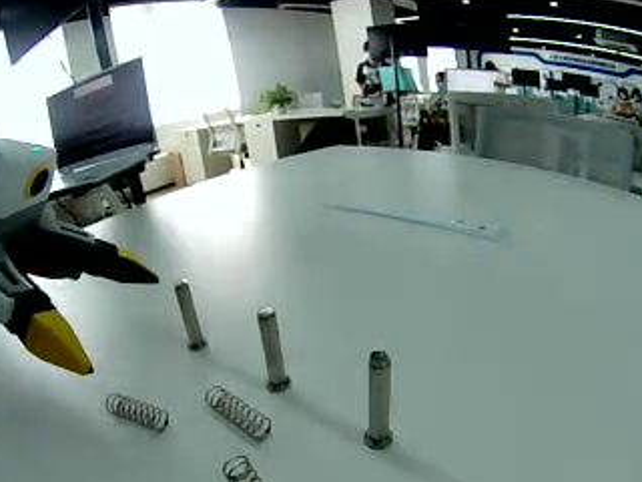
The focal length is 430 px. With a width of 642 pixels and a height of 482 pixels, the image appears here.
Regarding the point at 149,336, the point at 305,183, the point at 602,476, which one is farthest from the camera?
the point at 305,183

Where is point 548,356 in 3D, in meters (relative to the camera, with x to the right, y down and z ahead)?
(0.174, 0.074, 0.282)

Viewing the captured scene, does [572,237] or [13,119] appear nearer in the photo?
[572,237]

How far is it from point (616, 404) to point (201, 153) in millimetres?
4456

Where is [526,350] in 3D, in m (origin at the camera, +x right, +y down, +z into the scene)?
(0.159, 0.073, 0.291)

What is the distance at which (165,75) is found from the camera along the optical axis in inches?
163.66

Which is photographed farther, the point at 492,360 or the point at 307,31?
the point at 307,31

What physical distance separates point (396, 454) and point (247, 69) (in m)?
5.081

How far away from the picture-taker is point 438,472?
0.637 feet

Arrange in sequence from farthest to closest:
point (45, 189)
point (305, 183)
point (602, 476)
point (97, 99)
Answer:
point (97, 99), point (305, 183), point (45, 189), point (602, 476)

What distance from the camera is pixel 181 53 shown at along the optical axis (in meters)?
4.208

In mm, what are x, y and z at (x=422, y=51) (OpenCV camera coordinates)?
(825, -1551, 3117)

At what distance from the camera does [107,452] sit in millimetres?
215

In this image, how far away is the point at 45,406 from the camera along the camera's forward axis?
0.259 metres

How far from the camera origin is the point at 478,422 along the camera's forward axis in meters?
0.226

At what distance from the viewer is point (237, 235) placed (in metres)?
0.576

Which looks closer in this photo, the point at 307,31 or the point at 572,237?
the point at 572,237

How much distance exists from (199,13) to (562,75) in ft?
14.118

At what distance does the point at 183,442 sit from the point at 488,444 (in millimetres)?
182

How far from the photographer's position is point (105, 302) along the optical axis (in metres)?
0.425

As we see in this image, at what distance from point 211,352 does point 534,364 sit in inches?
9.73

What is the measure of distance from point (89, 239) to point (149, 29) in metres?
4.552

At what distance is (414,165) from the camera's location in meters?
0.961
